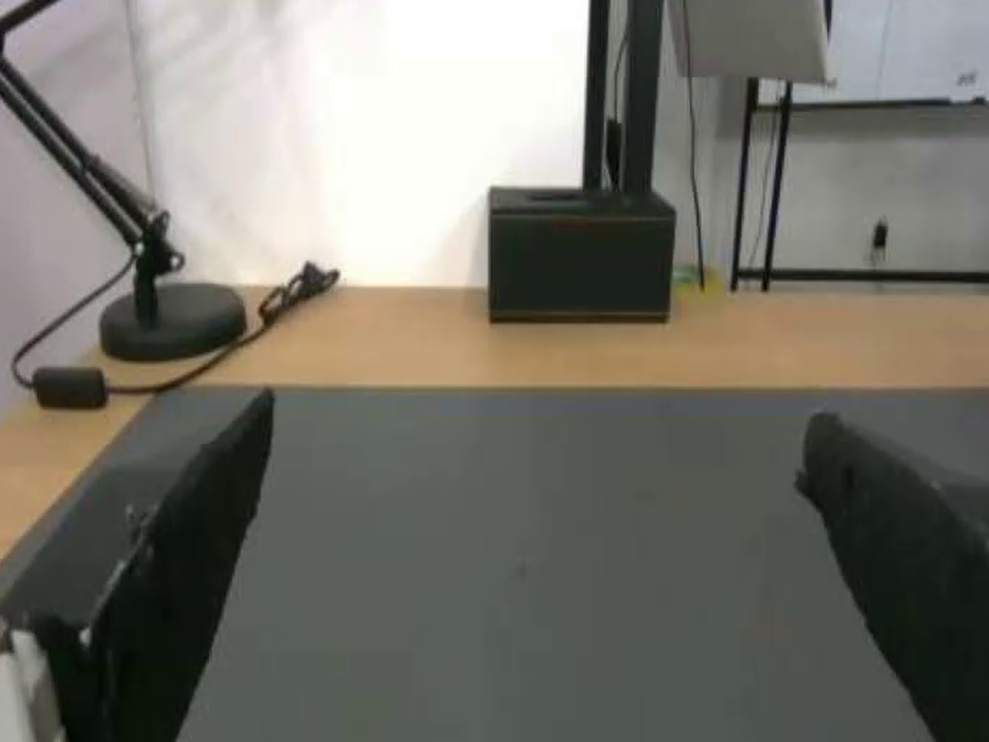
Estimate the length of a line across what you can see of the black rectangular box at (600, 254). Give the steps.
Physical span ≈ 19.9 cm
Edge pixels: (488, 254), (671, 254)
Span in pixels = 671 - 488 = 183 px
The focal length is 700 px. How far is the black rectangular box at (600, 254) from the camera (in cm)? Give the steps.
Depth = focal length × physical span / span in pixels = 700 × 19.9 / 183 = 76.1 cm
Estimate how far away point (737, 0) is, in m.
1.821
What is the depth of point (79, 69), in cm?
81.5
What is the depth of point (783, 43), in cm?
177.4
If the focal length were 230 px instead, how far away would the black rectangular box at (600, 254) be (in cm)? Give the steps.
Depth = focal length × physical span / span in pixels = 230 × 19.9 / 183 = 25.0 cm
